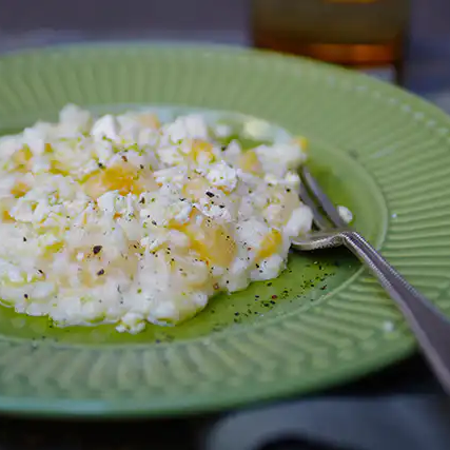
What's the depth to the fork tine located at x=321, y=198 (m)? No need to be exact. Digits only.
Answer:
0.51
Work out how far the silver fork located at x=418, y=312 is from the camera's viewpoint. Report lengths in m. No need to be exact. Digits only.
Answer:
0.41
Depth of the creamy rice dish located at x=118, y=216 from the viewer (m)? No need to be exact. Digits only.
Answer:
0.46
